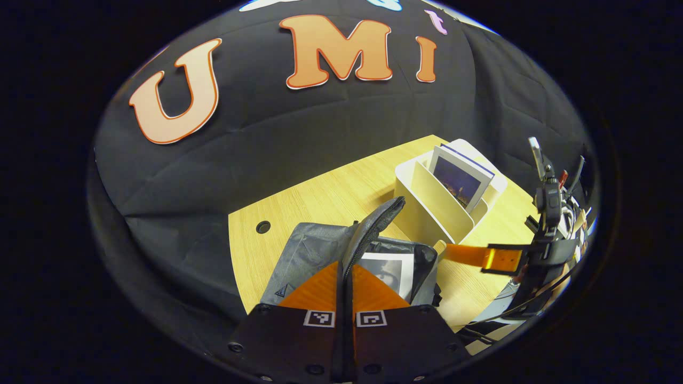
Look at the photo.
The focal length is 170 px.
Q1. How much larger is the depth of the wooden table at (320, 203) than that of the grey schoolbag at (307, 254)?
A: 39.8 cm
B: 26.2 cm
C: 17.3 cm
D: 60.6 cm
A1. C

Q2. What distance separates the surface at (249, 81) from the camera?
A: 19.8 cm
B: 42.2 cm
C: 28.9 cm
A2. C

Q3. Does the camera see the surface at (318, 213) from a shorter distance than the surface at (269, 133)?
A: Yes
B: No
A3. B

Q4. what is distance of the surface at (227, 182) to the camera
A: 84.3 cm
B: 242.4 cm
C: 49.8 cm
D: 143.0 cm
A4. C

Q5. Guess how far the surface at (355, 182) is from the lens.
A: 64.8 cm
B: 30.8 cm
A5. A

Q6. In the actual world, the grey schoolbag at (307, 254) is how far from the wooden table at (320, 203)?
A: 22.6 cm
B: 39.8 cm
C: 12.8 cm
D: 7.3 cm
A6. A

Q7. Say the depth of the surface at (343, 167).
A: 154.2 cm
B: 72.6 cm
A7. B

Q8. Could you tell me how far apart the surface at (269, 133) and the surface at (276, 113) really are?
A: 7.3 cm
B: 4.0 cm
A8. A

